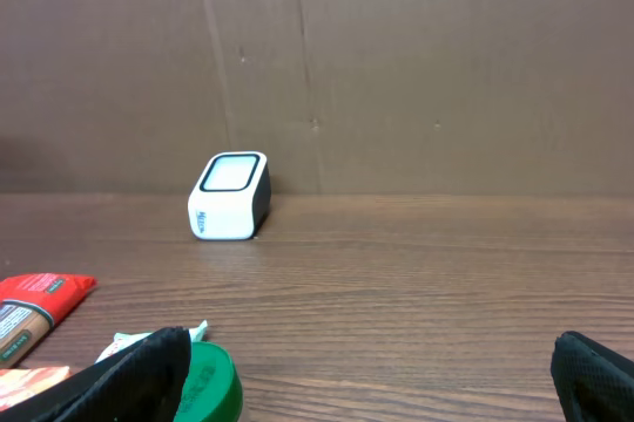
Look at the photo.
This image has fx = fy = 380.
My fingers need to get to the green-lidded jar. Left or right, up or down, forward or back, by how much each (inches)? left by 3.4 in, down by 4.1 in, forward by 2.9 in
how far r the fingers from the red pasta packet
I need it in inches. 17.0 in
